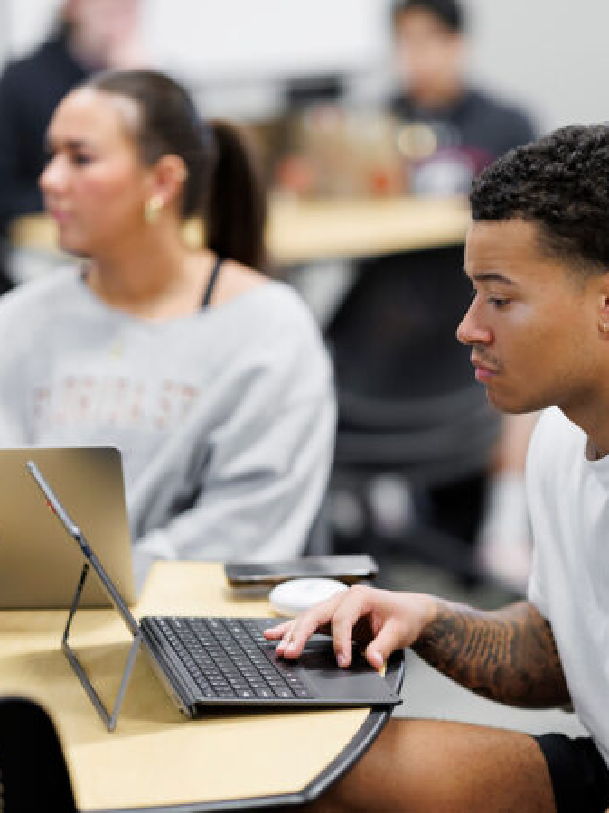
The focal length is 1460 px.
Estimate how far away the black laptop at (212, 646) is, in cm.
144.1
